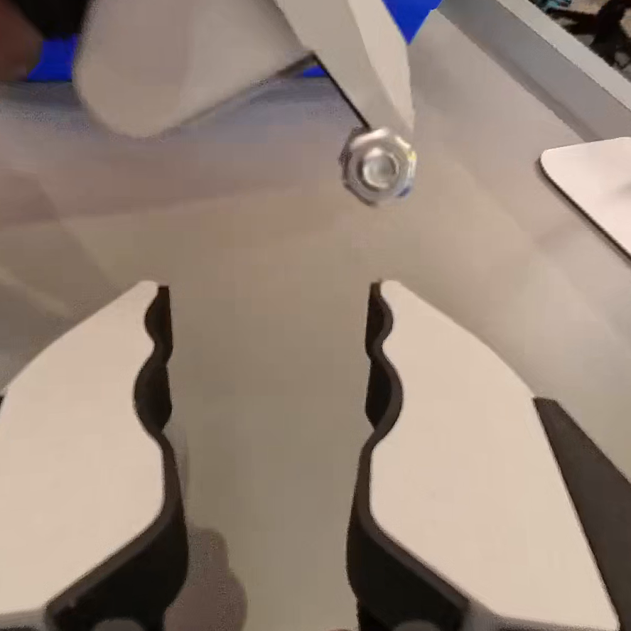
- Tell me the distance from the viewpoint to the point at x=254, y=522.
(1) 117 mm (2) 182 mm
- 2
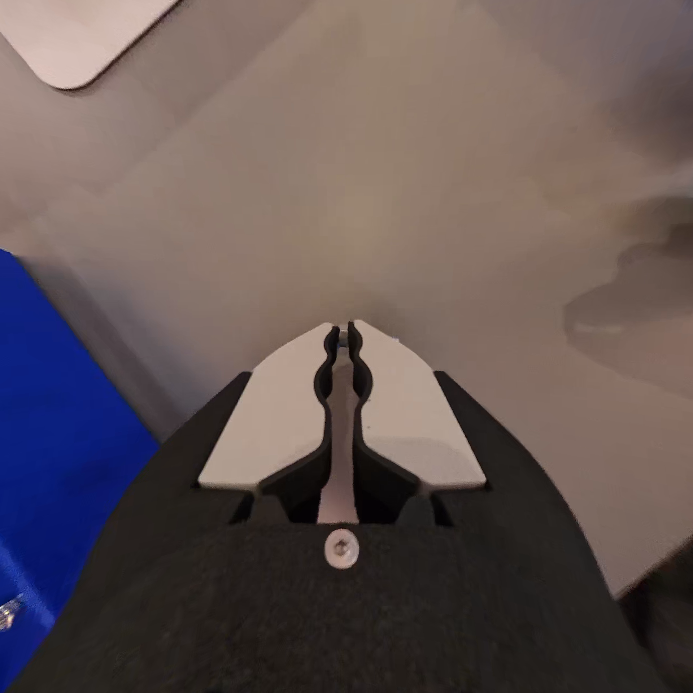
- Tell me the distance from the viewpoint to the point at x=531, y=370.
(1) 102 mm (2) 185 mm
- 2
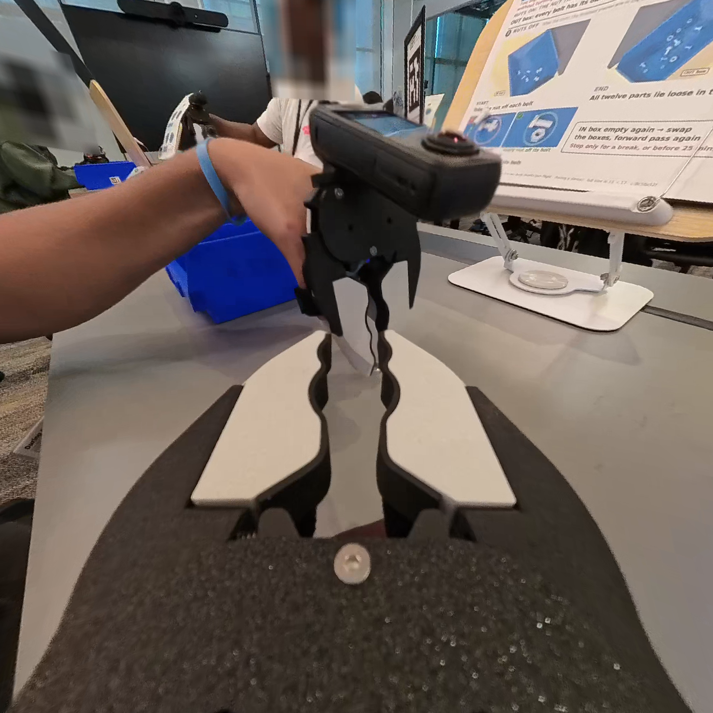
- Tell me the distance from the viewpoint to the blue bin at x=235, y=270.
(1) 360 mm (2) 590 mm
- 1
